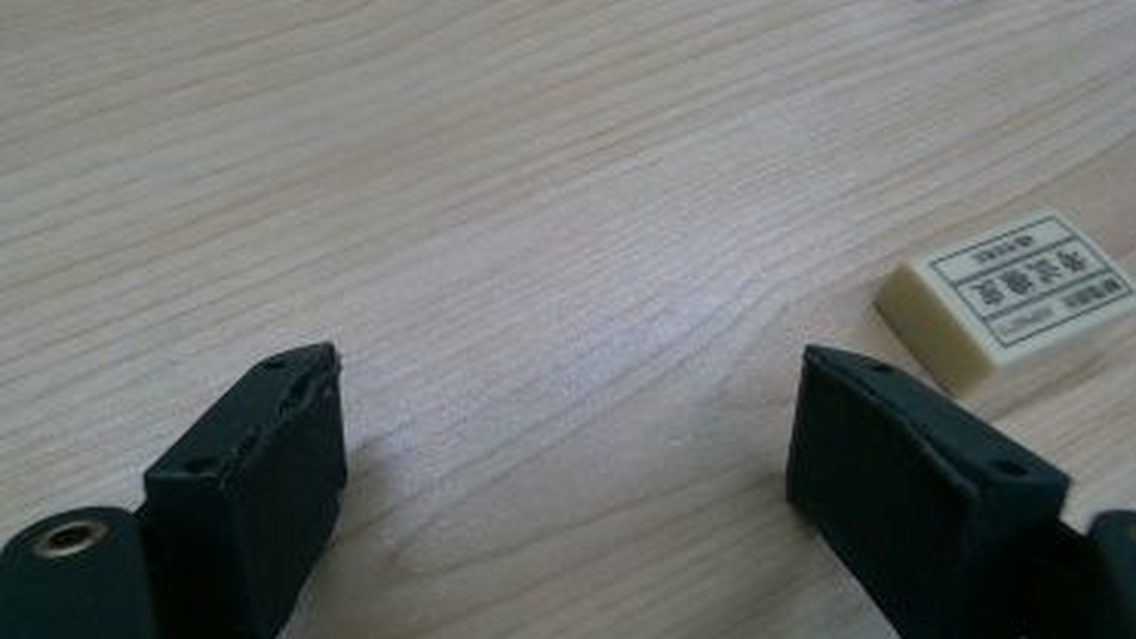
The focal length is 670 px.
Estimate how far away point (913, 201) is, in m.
0.135
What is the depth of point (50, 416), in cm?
11.2
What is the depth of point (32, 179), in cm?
13.7
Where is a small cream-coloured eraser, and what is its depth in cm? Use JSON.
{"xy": [999, 296], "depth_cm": 10.8}
